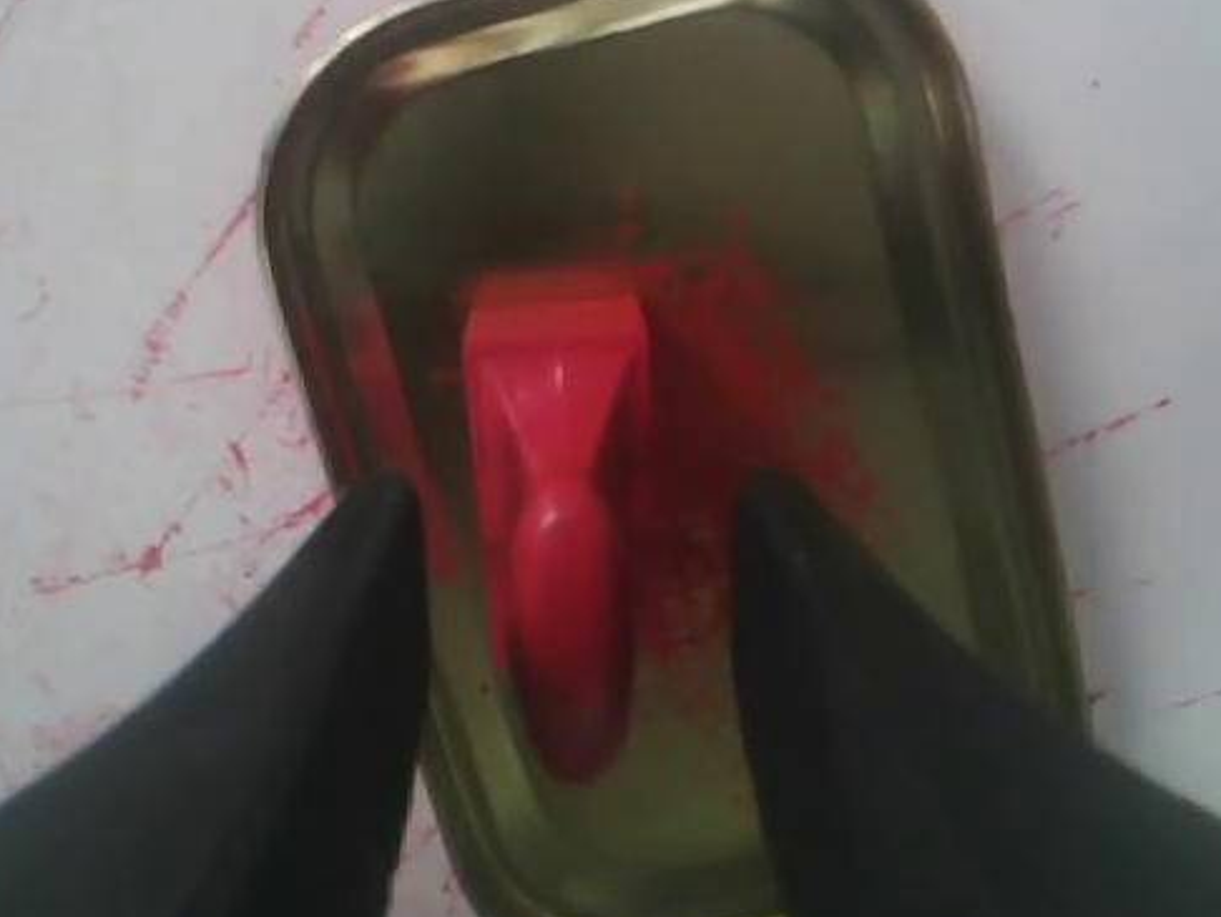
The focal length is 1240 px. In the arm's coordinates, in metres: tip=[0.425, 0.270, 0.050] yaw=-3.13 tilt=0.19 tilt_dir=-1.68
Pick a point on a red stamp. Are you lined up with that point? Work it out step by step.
Red stamp: at (556, 403)
Going straight down, the gripper lands at: (591, 639)
Gap right in the picture ≈ -0.004 m
Gap up in the picture ≈ 0.024 m
Picture right, in the arm's axes = (cos(yaw), sin(yaw)) = (cos(-3.13), sin(-3.13)) = (-1.000, -0.012)
Picture up, in the arm's axes = (-sin(yaw), cos(yaw)) = (0.012, -1.000)
Move = gap right * picture right + gap up * picture up = -0.004 * (-1.000, -0.012) + 0.024 * (0.012, -1.000) = (0.004, -0.024) m
Goal = tip + move = (0.425, 0.270) + (0.004, -0.024) = (0.429, 0.246) m
Length of the move = sqrt(0.004^2 + (-0.024)^2) = 0.024 m
Lined up (within 0.02 m)? 0.024 >= 0.02, so no
